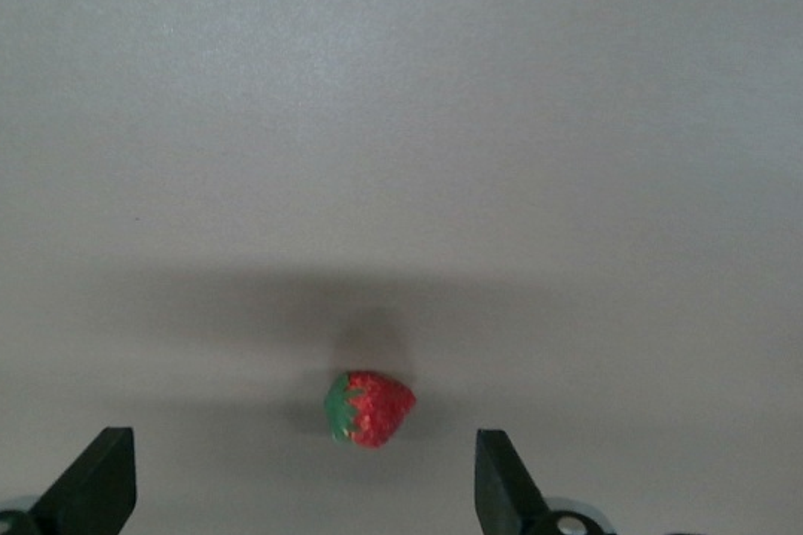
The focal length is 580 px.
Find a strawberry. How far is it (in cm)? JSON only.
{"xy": [365, 403], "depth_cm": 22.9}
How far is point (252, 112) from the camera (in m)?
0.235
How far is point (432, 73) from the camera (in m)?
0.237
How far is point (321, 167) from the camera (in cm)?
23.9
